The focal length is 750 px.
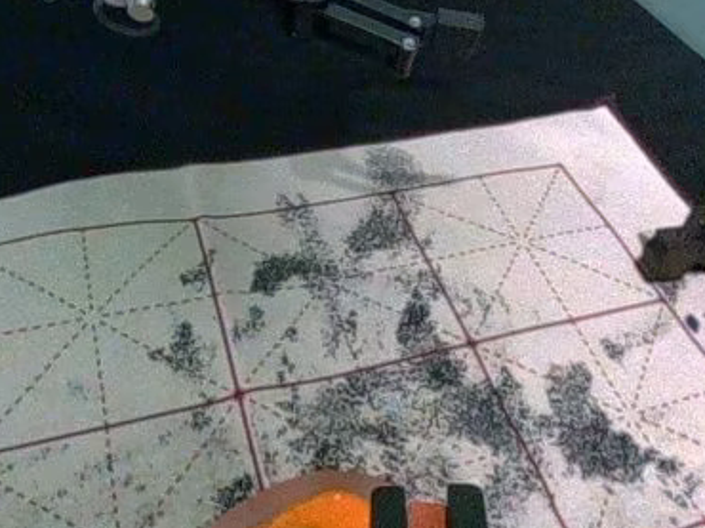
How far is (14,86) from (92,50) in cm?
5.2

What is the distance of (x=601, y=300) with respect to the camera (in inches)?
13.28

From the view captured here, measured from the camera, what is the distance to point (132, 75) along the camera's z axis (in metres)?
0.434

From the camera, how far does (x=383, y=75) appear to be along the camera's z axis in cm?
45.3

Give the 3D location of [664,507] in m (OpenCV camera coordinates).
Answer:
(0.114, 0.089, 0.266)

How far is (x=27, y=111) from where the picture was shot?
40.4 cm

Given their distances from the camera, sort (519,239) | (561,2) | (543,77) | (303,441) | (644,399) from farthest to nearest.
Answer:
(561,2) > (543,77) > (519,239) > (644,399) > (303,441)

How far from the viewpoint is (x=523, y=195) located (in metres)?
0.384

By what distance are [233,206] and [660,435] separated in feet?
0.708

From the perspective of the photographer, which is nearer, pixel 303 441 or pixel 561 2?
pixel 303 441

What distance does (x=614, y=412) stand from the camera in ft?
0.970

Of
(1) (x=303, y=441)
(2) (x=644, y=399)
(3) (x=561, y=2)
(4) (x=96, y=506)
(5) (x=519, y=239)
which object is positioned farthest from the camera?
(3) (x=561, y=2)

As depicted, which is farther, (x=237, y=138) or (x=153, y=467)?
(x=237, y=138)

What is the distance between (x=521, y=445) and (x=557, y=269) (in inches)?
3.87

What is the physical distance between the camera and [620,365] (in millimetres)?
312

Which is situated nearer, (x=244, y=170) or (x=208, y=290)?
(x=208, y=290)

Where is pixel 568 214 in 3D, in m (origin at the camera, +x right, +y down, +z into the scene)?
(0.110, -0.025, 0.375)

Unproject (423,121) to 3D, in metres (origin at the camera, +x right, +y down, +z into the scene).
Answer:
(0.041, -0.081, 0.424)

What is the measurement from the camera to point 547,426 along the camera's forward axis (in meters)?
0.290

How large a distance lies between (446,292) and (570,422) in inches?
3.12

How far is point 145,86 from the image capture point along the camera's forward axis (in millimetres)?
428

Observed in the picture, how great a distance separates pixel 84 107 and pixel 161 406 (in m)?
0.198

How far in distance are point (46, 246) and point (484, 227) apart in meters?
0.202
